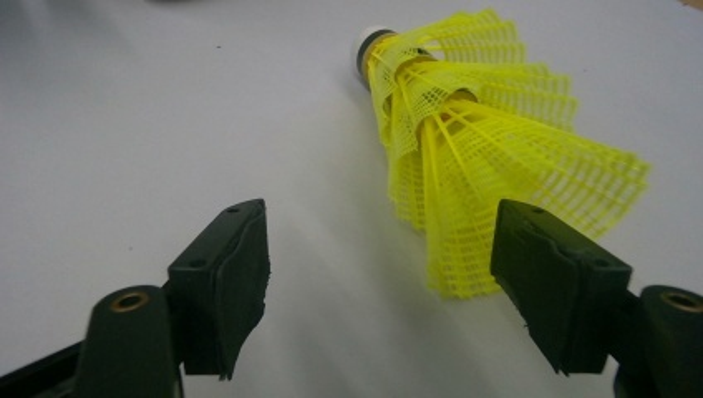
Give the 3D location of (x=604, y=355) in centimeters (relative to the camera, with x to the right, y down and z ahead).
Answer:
(4.8, 3.0, 6.8)

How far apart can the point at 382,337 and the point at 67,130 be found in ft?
0.532

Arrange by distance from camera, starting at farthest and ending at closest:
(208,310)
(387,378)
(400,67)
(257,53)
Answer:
(257,53) > (400,67) > (387,378) > (208,310)

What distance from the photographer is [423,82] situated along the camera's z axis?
0.123 meters

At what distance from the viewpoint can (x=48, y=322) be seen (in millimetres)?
113

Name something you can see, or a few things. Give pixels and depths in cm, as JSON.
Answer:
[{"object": "skirt", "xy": [465, 150], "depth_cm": 11.3}]

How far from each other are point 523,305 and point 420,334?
42mm

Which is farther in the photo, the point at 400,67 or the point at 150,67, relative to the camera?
the point at 150,67

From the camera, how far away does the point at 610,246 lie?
13.9 centimetres

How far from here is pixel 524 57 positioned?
0.206 metres

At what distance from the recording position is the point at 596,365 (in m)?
0.069

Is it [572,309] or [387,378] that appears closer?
[572,309]

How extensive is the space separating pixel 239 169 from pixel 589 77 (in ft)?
0.644

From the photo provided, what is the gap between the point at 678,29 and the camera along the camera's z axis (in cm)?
23.6

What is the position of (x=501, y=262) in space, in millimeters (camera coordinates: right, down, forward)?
(39, 16, 92)

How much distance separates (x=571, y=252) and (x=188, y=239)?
120mm

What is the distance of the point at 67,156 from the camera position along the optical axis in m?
0.151

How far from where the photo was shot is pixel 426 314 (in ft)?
0.395
